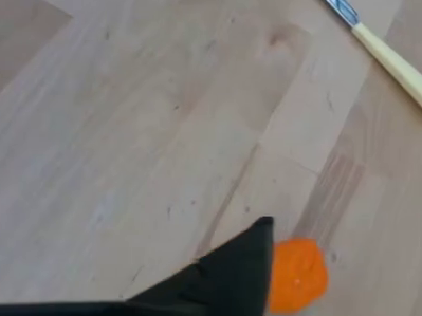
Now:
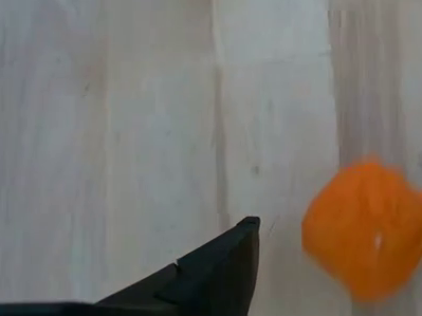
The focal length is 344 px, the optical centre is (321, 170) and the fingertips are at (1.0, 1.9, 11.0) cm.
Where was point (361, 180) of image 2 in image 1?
[304, 249]
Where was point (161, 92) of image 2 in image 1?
[219, 136]
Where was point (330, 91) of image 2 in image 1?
[307, 194]
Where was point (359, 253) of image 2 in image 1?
[284, 284]
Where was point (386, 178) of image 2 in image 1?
[316, 254]
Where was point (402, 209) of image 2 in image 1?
[316, 273]
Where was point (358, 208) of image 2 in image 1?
[295, 262]
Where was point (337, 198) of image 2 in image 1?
[287, 252]
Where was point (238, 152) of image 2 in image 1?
[243, 195]
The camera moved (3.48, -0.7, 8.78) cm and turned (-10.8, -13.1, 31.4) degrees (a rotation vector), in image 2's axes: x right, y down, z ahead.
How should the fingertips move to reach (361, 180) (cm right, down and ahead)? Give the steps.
In image 1: (304, 249)
Lens distortion: small
Corrected for the turn = (304, 249) rotated by (10.8, 13.1, -31.4) degrees = (406, 163)
Disparity in x = 406 - 361 = 45 px
Pixels from centre = 406 - 321 = 85 px
Depth = (focal length * move right - pixels from centre * move ahead) / disparity = (344 * 3.48 - 85 * 8.78) / 45 = (1197.12 - 746.3) / 45 = 450.82 / 45 = 10.0 cm
Right of the camera = (x - centre x) * depth / focal length = (361 - 321) * 10.0 / 344 = 1.2 cm
Down from the camera = (y - centre y) * depth / focal length = (180 - 170) * 10.0 / 344 = 0.3 cm
From the fingertips = (right, down, depth) - fingertips = (1.2, 0.3, 10.0) - (1.0, 1.9, 11.0) = (0.2, -1.6, -1.0) cm
Between the fingers? no
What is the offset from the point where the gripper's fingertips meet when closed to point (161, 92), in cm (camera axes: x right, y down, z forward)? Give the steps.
In image 1: (219, 136)
Lens distortion: small
Corrected for the turn = (219, 136) rotated by (10.8, 13.1, -31.4) degrees = (276, 112)
Disparity in x = 276 - 161 = 115 px
Pixels from centre = 276 - 321 = -45 px
Depth = (focal length * move right - pixels from centre * move ahead) / disparity = (344 * 3.48 - (-45) * 8.78) / 115 = (1197.12 - (-395.1)) / 115 = 1592.22 / 115 = 13.8 cm
Right of the camera = (x - centre x) * depth / focal length = (161 - 321) * 13.8 / 344 = -6.4 cm
Down from the camera = (y - centre y) * depth / focal length = (92 - 170) * 13.8 / 344 = -3.1 cm
From the fingertips = (right, down, depth) - fingertips = (-6.4, -3.1, 13.8) - (1.0, 1.9, 11.0) = (-7.4, -5.0, 2.8) cm
Between the fingers? no
